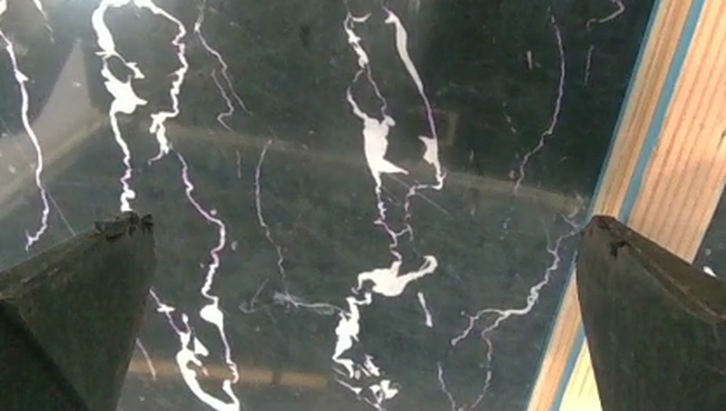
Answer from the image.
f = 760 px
The point at column 307, row 119 sits 7.0 in from the camera.
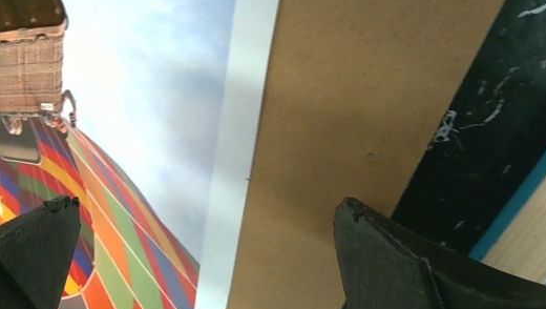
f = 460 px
The point at column 435, row 168 sits 5.7 in from the camera.
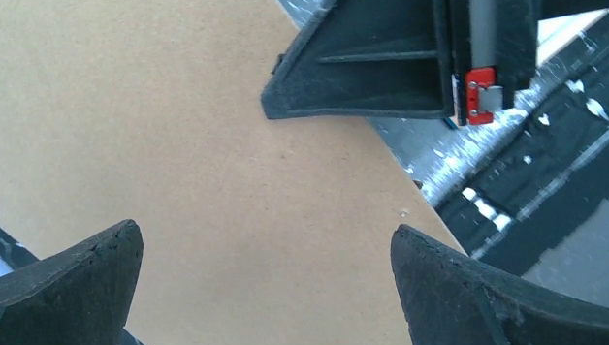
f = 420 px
The point at column 203, row 275 sits 11.1 in from the camera.
